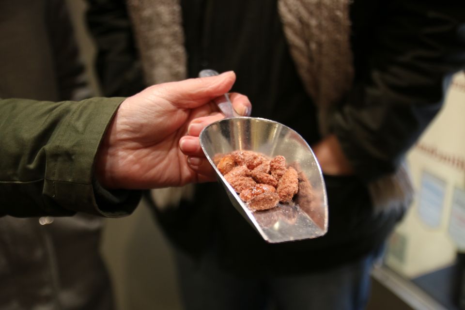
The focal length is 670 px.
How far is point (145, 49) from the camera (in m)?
0.638
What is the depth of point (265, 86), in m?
0.619
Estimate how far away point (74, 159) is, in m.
0.457
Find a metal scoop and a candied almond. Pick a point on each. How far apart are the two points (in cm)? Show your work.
Metal scoop: at (270, 147), depth: about 47.4 cm
Candied almond: at (255, 191), depth: about 45.9 cm
Offset across the image: about 3.3 cm
Depth offset = 47.4 - 45.9 = 1.5 cm
Distance = sqrt(offset across the image^2 + depth offset^2) = sqrt(3.3^2 + 1.5^2) = 3.6 cm
